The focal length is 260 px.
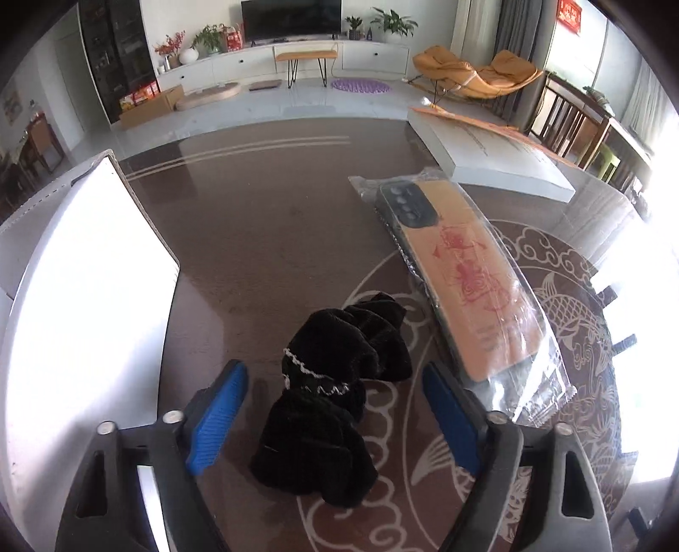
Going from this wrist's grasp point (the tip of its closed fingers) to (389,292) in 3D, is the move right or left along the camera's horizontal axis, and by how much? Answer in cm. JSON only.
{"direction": "right", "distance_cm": 3.6}

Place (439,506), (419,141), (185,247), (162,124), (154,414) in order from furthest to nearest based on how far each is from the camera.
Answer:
(162,124)
(419,141)
(185,247)
(154,414)
(439,506)

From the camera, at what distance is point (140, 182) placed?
0.232 meters

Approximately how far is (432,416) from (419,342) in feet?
0.145

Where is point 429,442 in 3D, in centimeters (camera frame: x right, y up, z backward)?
(5.2, -8.0, -11.8)

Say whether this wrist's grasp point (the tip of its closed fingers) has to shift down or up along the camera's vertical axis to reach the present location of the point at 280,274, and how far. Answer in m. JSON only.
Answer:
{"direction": "up", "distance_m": 0.048}

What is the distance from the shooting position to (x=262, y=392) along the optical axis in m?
0.132

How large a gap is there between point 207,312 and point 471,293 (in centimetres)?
16.7

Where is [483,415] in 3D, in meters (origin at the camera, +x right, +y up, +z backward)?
(0.050, -0.040, -0.069)

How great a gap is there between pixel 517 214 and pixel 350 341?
0.226 metres

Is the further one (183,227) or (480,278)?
(183,227)

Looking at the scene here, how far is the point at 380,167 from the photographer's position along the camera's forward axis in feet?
0.742

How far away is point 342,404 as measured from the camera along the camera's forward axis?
0.105 metres

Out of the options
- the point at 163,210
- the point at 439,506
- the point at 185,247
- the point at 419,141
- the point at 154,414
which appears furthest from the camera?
the point at 419,141

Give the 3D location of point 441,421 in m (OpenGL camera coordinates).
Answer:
(0.043, -0.050, -0.089)

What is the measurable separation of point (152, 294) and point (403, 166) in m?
0.241

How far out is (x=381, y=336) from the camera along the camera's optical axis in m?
0.117

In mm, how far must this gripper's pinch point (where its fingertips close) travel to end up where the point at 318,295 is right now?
46

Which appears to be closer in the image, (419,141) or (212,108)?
(419,141)

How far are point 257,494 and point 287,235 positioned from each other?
0.549 feet

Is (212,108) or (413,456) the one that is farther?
(212,108)

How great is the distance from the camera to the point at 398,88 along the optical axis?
1.685 metres

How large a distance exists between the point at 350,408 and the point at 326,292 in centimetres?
7.5

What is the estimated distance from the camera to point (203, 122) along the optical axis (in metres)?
1.439

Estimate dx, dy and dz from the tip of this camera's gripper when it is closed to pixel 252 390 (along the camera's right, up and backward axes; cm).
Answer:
(-4.4, -1.8, -0.2)

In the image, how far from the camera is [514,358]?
0.416ft

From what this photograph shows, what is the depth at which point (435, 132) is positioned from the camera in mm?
228
